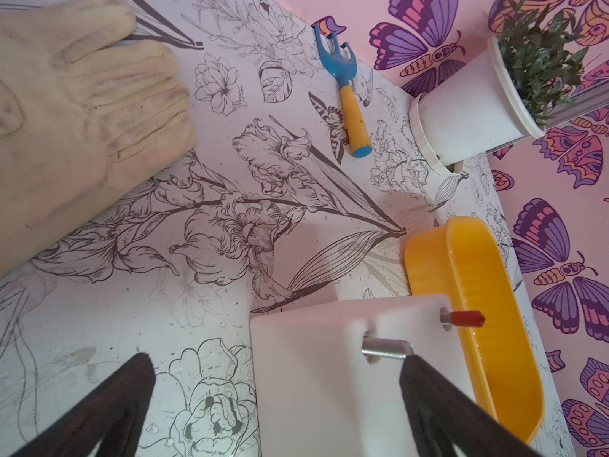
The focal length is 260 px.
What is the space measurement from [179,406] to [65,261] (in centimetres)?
11.4

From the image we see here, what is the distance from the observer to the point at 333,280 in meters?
0.28

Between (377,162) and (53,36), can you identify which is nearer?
(53,36)

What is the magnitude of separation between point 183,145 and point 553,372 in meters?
0.89

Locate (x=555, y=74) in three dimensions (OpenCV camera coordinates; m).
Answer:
(0.344, -0.201, 0.390)

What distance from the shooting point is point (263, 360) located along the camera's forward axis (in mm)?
188

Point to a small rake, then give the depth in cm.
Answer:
[348,103], 36.4 cm

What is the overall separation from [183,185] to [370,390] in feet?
0.60

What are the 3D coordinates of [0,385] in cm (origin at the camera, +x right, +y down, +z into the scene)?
(-15.7, 7.6, 11.7)

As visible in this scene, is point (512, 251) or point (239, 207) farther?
point (512, 251)

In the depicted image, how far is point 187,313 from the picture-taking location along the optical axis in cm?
18.1

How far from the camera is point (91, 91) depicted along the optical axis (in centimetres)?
16.7

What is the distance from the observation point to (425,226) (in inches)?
17.22

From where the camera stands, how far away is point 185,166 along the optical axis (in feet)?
0.68

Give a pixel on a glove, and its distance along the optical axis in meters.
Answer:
[25, 138], 0.140 meters

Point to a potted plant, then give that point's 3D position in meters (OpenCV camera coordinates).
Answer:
[471, 118], at (0.263, -0.165, 0.436)

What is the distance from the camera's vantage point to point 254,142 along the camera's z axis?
260 mm

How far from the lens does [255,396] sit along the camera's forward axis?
19.9 cm

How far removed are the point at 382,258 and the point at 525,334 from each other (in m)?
0.23

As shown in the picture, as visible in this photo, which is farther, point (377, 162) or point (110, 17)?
point (377, 162)
